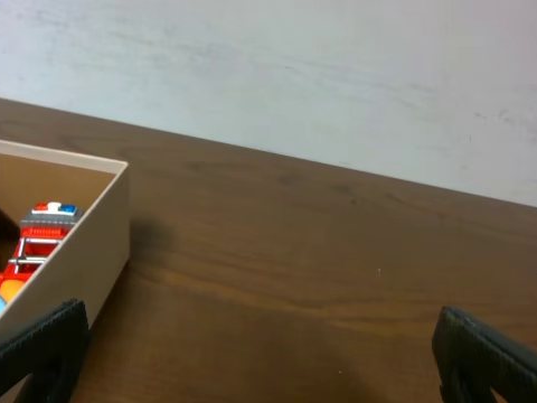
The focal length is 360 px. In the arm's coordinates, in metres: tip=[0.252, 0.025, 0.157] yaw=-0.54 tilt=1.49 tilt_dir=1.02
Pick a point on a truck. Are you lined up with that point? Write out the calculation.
Truck: pixel (40, 236)
Going straight down, the gripper lands: below the image
Offset right in the image ≈ -0.143 m
Offset up in the image ≈ 0.141 m
Image right, in the arm's axes = (cos(yaw), sin(yaw)) = (cos(-0.54), sin(-0.54)) = (0.858, -0.514)
Image up, in the arm's axes = (-sin(yaw), cos(yaw)) = (0.514, 0.858)
Move = offset right * image right + offset up * image up = -0.143 * (0.858, -0.514) + 0.141 * (0.514, 0.858) = (-0.050, 0.194) m
Goal = tip + move = (0.252, 0.025) + (-0.050, 0.194) = (0.202, 0.219) m
Length of the move = sqrt((-0.050)^2 + 0.194^2) = 0.200 m
Lined up (within 0.02 m)? 0.200 >= 0.02, so no
